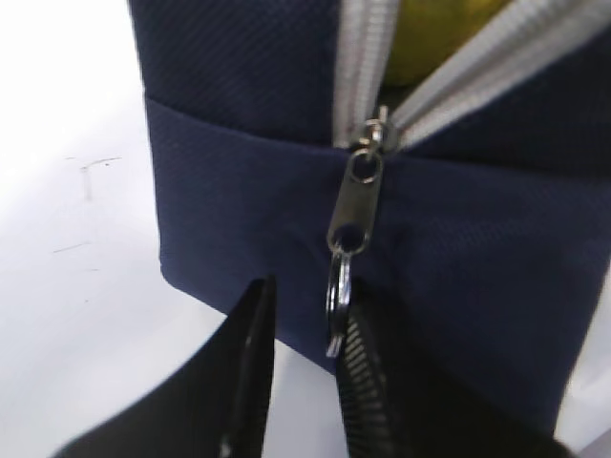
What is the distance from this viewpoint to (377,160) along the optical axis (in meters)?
0.088

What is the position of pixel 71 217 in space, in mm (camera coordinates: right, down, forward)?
(-114, 3, 228)

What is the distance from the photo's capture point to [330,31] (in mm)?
71

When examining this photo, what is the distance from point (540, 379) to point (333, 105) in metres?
0.084

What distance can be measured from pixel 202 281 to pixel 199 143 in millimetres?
60

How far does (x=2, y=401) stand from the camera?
0.552ft

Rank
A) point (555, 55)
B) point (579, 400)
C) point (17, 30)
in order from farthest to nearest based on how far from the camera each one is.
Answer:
point (17, 30) > point (579, 400) > point (555, 55)

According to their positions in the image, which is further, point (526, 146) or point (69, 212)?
point (69, 212)

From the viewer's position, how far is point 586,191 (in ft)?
0.273

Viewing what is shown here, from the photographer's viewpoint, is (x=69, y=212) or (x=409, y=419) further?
(x=69, y=212)

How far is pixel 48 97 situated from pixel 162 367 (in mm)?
219

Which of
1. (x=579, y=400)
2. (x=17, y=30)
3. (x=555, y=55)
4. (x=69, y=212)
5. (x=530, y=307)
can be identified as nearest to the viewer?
(x=555, y=55)

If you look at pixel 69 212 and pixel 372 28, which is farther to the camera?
pixel 69 212

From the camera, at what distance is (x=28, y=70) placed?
33.3 cm

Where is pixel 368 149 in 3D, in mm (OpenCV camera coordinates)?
(11, -11, 86)

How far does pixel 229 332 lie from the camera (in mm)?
90

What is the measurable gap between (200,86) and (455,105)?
48 millimetres

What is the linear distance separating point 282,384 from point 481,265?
0.096 m

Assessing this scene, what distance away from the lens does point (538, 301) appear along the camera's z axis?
0.325 ft

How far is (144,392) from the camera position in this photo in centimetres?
16.7

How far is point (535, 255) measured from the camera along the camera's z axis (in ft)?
0.301

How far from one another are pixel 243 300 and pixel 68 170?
192 millimetres

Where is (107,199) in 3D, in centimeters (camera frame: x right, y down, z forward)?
(-10.0, -0.6, 23.5)
